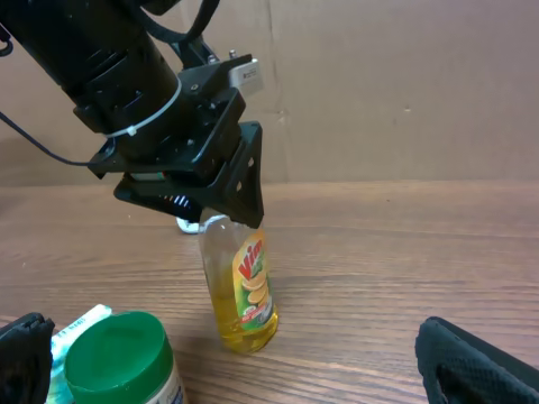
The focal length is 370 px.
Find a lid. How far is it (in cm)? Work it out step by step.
Position in the image: (118, 363)
Endpoints: (66, 357), (172, 357)
Span in the image = 172 - 66 = 106 px
Physical span ≈ 6.7 cm
Depth = focal length × physical span / span in the image = 370 × 6.7 / 106 = 23.4 cm
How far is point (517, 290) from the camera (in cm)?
34.0
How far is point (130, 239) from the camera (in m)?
0.540
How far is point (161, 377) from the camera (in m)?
0.228
